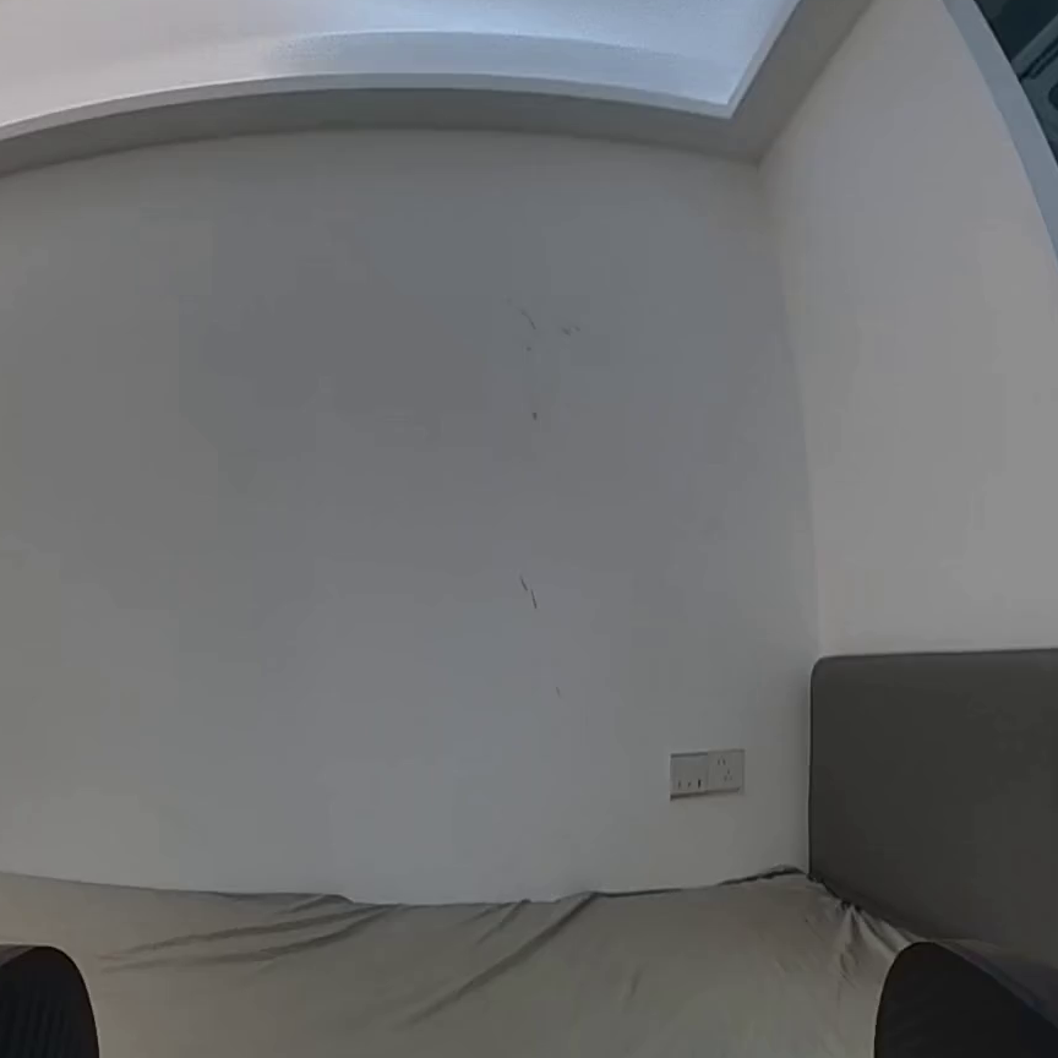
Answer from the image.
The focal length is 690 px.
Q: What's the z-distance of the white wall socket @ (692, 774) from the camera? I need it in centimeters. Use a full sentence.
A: From where the picture was taken, the white wall socket @ (692, 774) is about 146.9 centimetres away.
